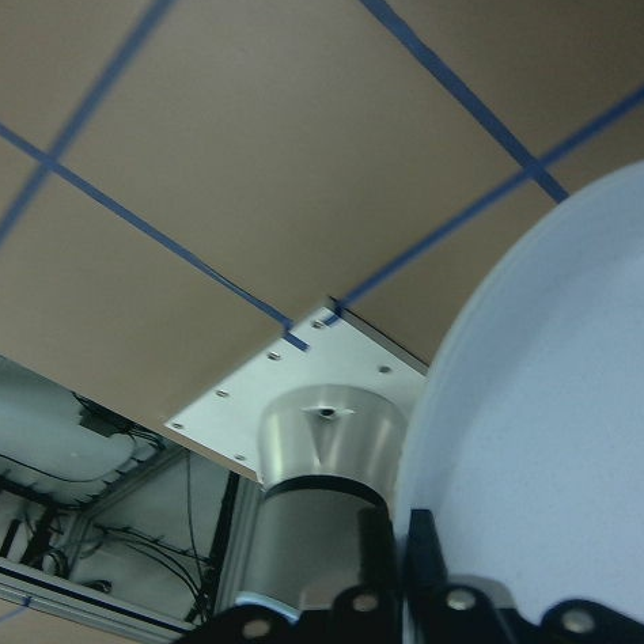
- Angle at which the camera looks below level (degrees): 44 degrees
